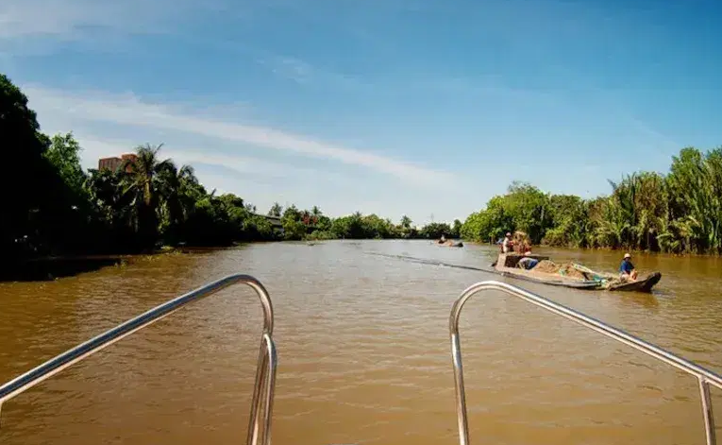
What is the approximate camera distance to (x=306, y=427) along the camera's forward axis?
4.68m

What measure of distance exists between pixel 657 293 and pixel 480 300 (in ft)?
18.0

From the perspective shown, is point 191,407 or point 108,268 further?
point 108,268

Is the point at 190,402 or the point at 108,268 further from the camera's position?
the point at 108,268

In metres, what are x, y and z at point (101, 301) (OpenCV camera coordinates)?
(-6.32, 1.94, 11.45)

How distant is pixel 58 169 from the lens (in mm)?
23287

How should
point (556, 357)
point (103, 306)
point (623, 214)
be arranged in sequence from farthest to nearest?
point (623, 214) → point (103, 306) → point (556, 357)

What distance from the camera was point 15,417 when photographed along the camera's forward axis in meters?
4.71

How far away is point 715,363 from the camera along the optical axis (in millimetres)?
7023

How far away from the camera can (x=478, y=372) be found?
6.46 meters

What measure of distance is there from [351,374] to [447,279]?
482 inches

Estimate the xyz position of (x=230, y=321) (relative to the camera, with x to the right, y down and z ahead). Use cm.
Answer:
(-263, 200, 956)

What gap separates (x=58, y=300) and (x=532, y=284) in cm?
1378

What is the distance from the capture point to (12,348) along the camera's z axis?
23.4 ft

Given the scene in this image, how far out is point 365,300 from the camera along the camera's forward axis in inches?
489

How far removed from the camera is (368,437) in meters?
4.48

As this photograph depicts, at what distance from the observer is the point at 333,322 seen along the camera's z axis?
9.46 metres

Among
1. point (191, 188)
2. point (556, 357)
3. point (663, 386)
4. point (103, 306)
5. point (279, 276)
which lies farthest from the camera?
point (191, 188)

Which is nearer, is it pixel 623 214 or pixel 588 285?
pixel 588 285

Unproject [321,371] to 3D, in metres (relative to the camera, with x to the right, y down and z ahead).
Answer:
(-0.53, 1.98, 6.31)

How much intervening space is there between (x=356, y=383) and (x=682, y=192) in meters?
35.2

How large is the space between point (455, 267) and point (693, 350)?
1495 cm

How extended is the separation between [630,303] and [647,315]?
1.56 metres
